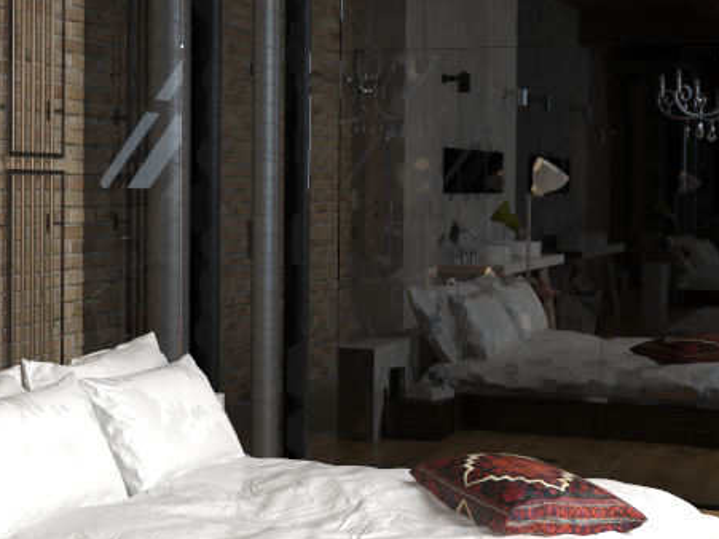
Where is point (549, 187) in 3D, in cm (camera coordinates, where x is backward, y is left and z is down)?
(-630, -85, -37)

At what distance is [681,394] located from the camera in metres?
6.14

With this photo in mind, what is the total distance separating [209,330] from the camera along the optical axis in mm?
6959

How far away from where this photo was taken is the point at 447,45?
21.1ft

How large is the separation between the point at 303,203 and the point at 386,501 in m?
2.59

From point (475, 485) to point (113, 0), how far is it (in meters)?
2.44

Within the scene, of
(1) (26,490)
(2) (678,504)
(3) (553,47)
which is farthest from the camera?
(3) (553,47)

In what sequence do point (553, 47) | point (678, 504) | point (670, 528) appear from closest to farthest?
point (670, 528), point (678, 504), point (553, 47)

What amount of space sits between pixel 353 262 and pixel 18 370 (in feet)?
7.74

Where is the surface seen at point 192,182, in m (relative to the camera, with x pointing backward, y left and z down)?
(-6.95, 0.83, -0.43)

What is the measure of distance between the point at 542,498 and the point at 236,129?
11.0ft

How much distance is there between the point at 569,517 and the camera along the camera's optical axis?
13.1 ft

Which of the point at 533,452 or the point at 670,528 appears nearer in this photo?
the point at 670,528

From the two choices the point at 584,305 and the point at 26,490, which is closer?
the point at 26,490

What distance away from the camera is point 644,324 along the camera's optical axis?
6184mm

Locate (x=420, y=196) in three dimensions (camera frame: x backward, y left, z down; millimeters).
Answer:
(-6528, -280, -336)

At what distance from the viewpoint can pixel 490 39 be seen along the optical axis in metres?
6.37

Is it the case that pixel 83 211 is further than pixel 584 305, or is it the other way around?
pixel 584 305

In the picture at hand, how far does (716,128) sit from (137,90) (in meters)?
2.45

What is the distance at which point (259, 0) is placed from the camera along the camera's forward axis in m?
6.50

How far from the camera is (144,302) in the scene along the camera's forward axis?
18.7 feet

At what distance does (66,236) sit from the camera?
517 centimetres

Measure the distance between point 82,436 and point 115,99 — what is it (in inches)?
66.7
